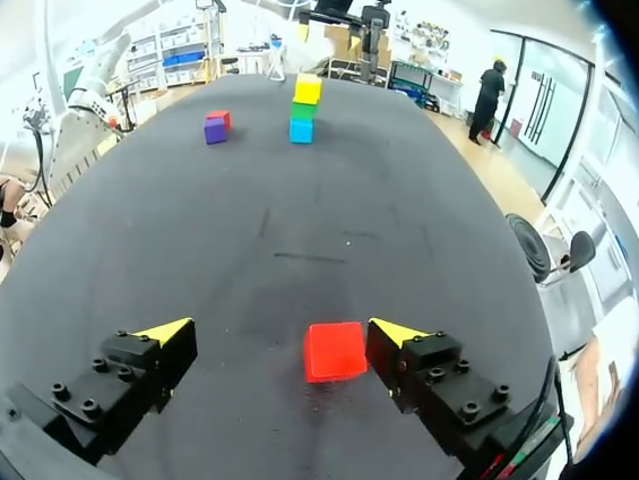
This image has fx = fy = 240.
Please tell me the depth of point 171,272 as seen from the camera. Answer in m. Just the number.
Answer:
0.164
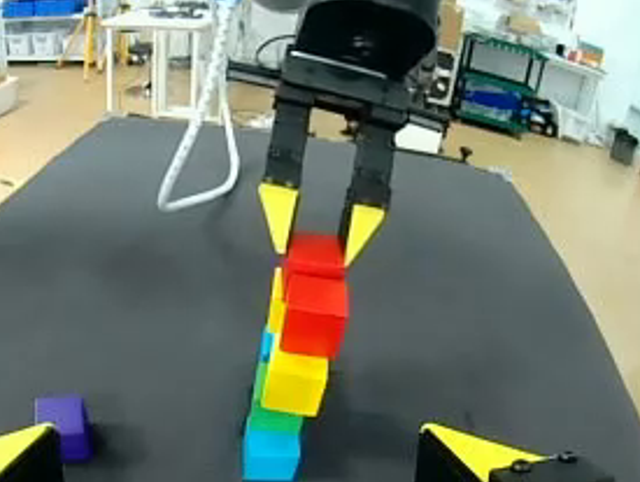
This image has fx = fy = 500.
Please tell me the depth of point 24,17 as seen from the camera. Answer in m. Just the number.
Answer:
3.671
